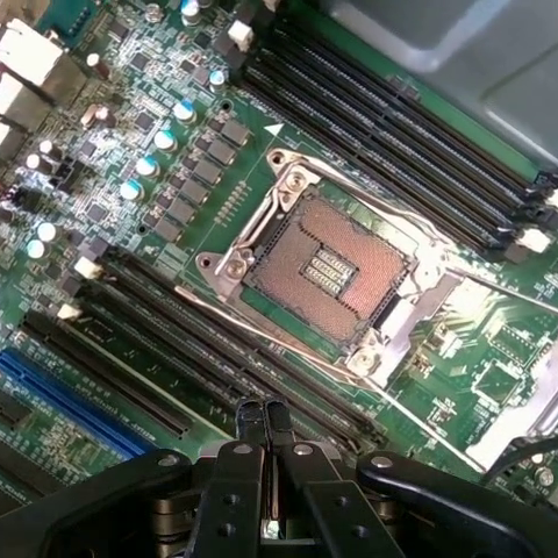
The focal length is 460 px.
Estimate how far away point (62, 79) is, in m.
0.188
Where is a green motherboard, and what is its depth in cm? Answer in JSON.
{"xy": [478, 349], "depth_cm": 20.6}
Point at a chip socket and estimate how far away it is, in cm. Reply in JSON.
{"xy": [326, 267], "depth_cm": 20.5}
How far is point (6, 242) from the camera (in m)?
0.211
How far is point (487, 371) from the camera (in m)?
0.206
